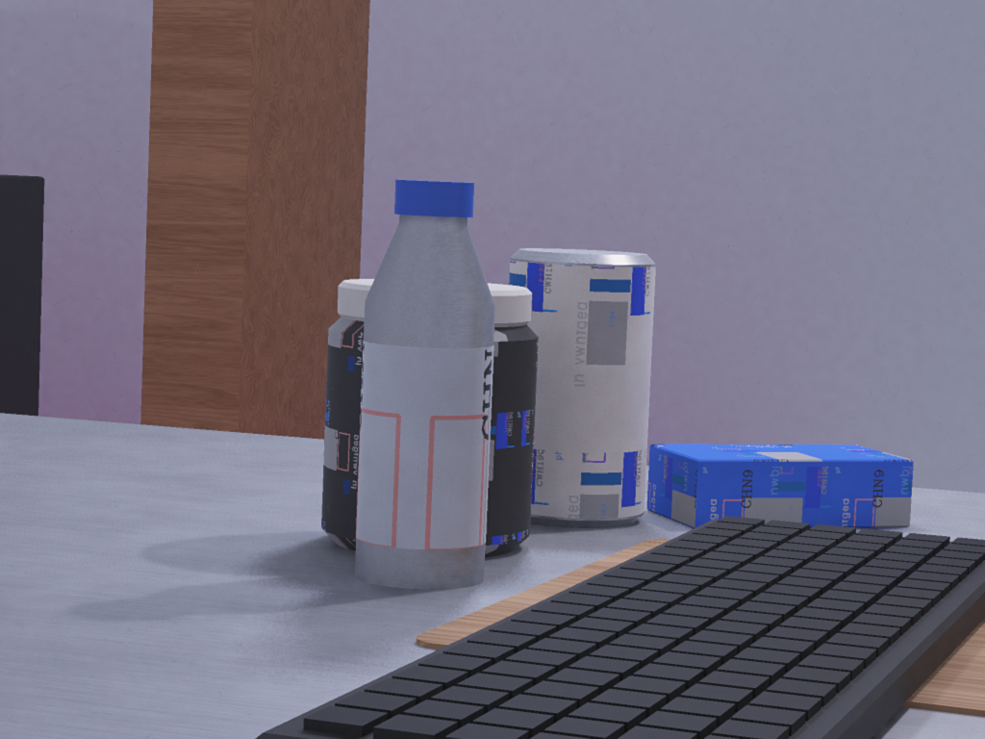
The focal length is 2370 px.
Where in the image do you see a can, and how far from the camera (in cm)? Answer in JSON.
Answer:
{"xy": [589, 383], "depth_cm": 104.7}

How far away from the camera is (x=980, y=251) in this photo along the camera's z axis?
5.78 metres

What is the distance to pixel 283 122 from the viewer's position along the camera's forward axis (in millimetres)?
2719

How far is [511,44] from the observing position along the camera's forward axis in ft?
16.22

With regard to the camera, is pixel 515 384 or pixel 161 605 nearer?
pixel 161 605

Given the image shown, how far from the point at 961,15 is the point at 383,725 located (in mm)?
5293

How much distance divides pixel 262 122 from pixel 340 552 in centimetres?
174.8

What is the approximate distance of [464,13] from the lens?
4872 millimetres

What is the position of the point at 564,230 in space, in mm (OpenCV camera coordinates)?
(153, -297, 5066)

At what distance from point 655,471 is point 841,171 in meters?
4.47

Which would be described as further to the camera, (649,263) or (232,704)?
(649,263)

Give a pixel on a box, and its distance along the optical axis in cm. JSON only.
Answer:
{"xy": [780, 484], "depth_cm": 107.9}

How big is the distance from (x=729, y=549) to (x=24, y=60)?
3634 millimetres

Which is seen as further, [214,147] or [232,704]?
[214,147]

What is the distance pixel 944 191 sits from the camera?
5691 mm

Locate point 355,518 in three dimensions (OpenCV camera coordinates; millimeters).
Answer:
(-55, 60, 959)

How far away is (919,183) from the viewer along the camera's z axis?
5.64 m

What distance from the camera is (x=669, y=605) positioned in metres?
0.78

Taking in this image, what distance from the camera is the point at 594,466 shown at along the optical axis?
1.05 m
